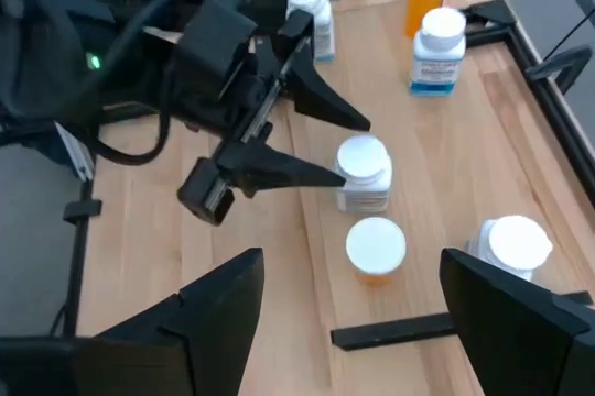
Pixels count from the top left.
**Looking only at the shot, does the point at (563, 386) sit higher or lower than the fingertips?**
lower

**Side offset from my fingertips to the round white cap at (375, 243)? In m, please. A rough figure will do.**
0.03 to the right

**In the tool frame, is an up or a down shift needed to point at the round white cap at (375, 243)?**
down

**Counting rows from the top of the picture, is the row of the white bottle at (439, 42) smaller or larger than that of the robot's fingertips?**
smaller

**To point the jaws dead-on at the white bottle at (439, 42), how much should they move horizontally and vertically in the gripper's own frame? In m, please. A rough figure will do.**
0.10 to the right; 0.08 up

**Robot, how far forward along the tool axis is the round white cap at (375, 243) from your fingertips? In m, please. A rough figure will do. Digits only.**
0.15

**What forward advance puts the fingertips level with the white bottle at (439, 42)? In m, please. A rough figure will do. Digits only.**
0.27

